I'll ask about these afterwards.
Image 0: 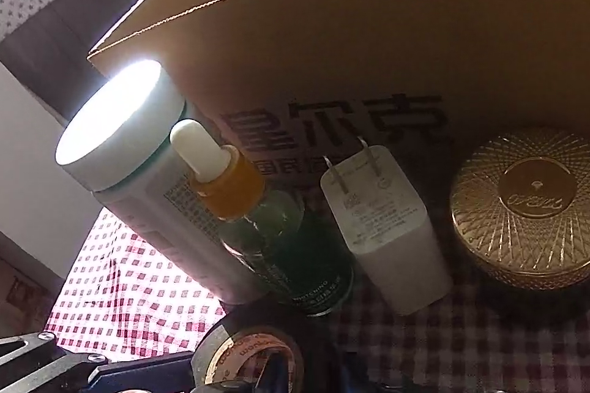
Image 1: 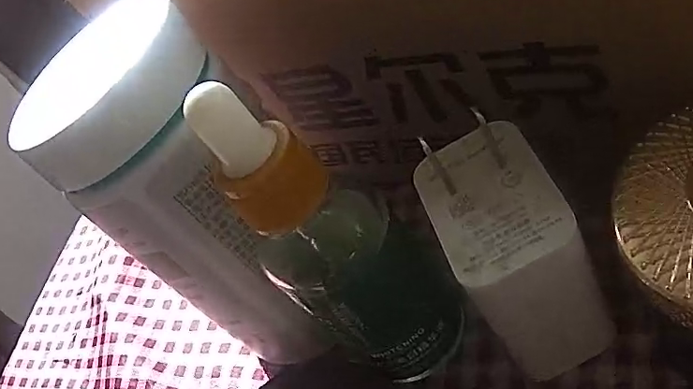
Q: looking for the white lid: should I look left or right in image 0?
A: Left
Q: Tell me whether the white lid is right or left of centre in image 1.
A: Left
